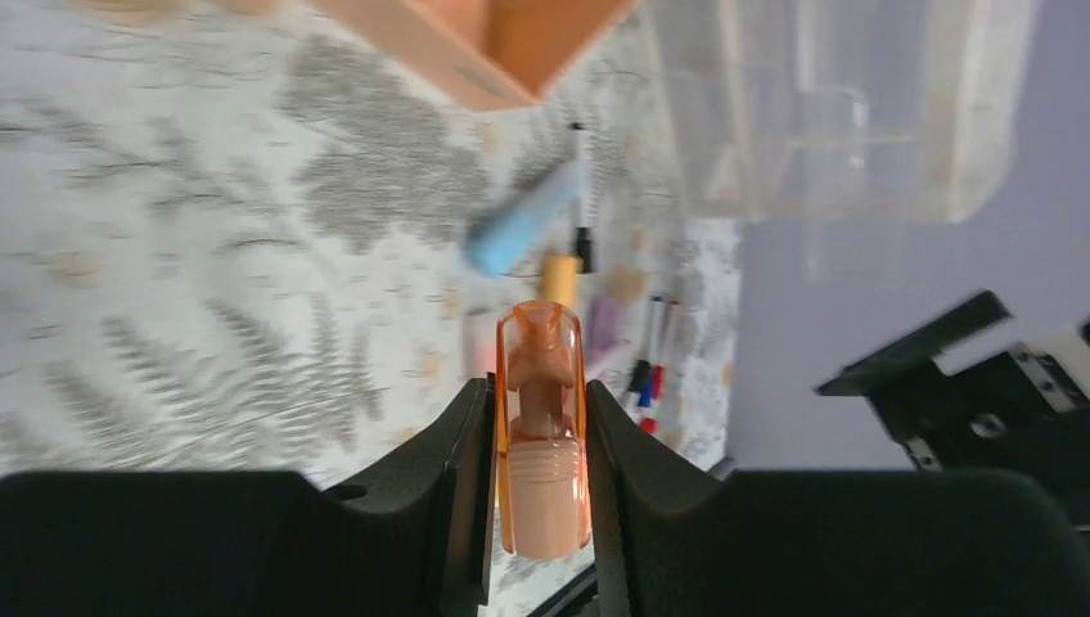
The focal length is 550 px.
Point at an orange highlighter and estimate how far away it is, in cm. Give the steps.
Pixel: (539, 337)
Edges: (535, 300), (546, 558)
Size in the image = √((546 − 535)² + (558 − 300)²) = 258 px
Actual size ≈ 6.0 cm
Depth = focal length × actual size ÷ size in the image = 550 × 6.0 ÷ 258 = 12.8 cm
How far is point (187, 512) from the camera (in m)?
0.032
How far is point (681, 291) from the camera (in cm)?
58.7
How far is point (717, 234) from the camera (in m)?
0.672
